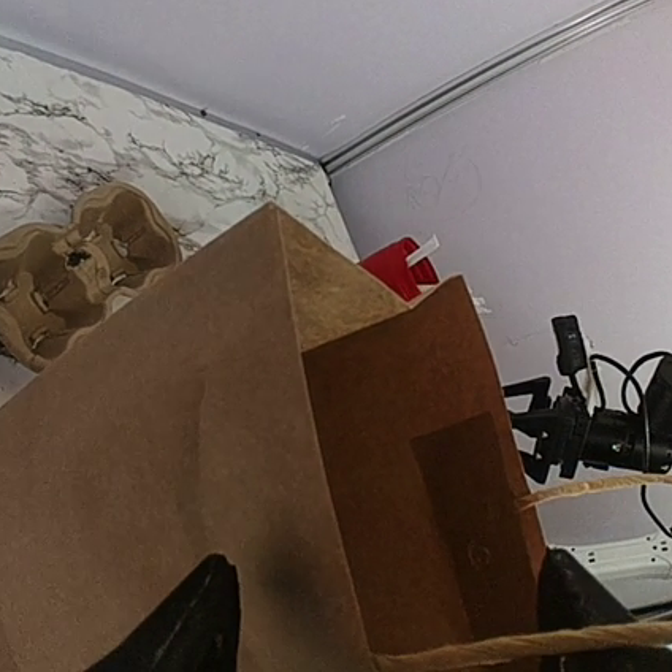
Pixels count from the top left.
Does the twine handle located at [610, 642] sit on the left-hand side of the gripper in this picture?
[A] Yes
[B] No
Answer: [B] No
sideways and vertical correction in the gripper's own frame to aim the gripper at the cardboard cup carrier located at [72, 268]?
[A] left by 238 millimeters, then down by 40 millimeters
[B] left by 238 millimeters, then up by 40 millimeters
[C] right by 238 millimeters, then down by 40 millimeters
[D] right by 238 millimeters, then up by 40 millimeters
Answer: [A] left by 238 millimeters, then down by 40 millimeters
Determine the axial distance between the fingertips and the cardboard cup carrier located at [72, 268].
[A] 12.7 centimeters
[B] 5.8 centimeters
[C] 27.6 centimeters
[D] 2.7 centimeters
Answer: [C] 27.6 centimeters
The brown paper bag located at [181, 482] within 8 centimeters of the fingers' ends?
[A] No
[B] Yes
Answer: [B] Yes
